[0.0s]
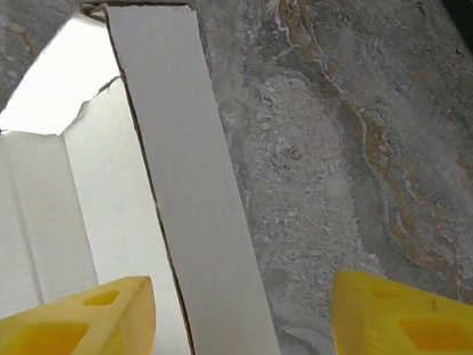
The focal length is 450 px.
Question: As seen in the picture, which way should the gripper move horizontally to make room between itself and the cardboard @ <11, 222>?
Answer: right

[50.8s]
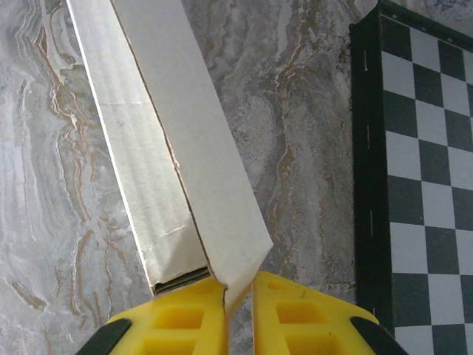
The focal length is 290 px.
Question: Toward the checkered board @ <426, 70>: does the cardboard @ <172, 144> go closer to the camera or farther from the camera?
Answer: farther

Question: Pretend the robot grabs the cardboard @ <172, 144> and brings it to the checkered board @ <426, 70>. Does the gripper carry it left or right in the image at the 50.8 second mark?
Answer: right

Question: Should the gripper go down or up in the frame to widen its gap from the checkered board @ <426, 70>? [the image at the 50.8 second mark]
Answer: down

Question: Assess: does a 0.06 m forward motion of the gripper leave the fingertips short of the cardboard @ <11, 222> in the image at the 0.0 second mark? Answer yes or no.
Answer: yes

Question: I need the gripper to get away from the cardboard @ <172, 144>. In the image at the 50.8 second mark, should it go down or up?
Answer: down

